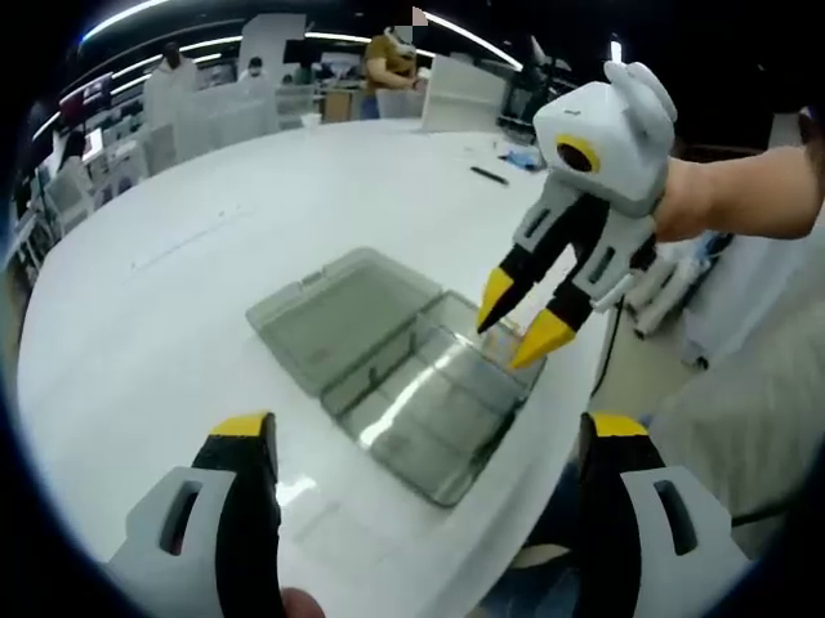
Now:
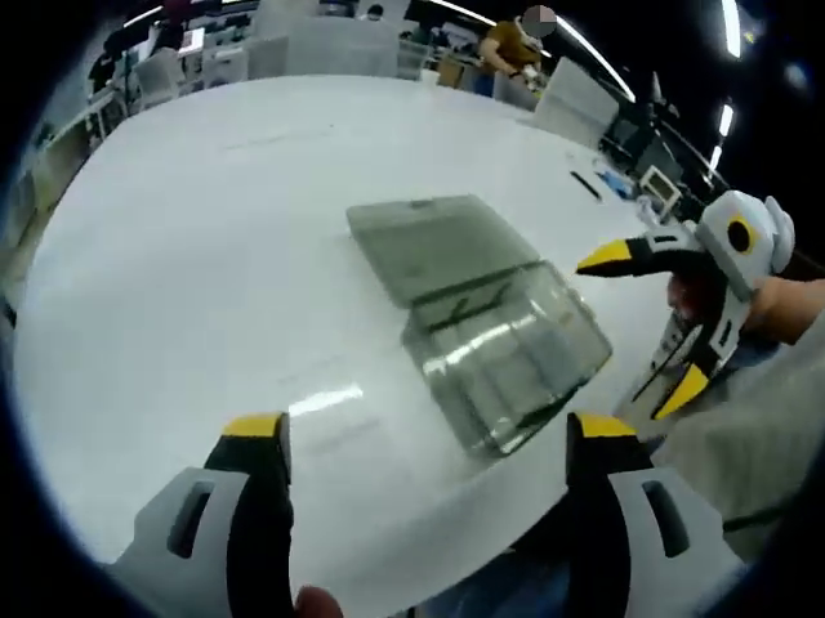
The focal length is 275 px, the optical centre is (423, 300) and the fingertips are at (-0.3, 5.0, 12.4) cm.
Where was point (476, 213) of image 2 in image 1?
[370, 265]
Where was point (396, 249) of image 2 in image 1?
[301, 334]
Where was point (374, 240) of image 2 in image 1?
[279, 331]
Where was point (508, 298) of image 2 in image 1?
[422, 341]
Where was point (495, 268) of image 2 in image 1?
[396, 321]
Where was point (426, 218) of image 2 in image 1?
[322, 289]
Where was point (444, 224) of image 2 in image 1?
[342, 288]
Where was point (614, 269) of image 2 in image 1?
[512, 298]
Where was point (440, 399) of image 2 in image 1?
[386, 465]
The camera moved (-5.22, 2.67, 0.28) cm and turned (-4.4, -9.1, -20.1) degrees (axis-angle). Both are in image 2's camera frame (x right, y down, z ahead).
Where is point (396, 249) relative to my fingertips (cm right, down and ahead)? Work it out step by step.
Match in image 1: (301, 334)
Lens distortion: too large to triangulate
Estimated depth ≈ 24.4 cm
Right of the camera = (x - centre x) * depth / focal length = (396 - 423) * 24.4 / 275 = -2.4 cm
Down from the camera = (y - centre y) * depth / focal length = (249 - 300) * 24.4 / 275 = -4.5 cm
From the fingertips = (right, down, depth) - fingertips = (-2.4, -4.5, 24.4) - (-0.3, 5.0, 12.4) = (-2.1, -9.5, 12.0) cm
Between the fingers? no
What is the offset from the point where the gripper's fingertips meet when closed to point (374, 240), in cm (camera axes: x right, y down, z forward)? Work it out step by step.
Match in image 1: (279, 331)
Lens distortion: too large to triangulate
Estimated depth ≈ 24.1 cm
Right of the camera ≈ -4.5 cm
Down from the camera ≈ -5.4 cm
From the fingertips = (right, down, depth) - fingertips = (-4.5, -5.4, 24.1) - (-0.3, 5.0, 12.4) = (-4.2, -10.4, 11.7) cm
Between the fingers? no
